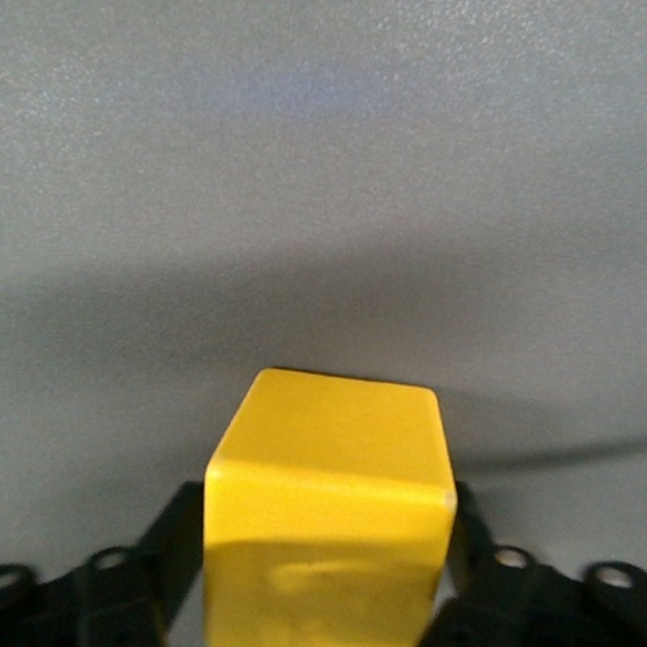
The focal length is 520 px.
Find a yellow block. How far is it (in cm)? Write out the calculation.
Location: (332, 492)
Endpoints: (205, 508), (454, 508)
Span in pixels = 454 - 205 = 249 px
Physical span ≈ 4.8 cm
Depth = focal length × physical span / span in pixels = 520 × 4.8 / 249 = 10.0 cm
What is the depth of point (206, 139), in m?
0.130
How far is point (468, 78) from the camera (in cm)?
12.3
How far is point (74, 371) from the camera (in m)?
0.150
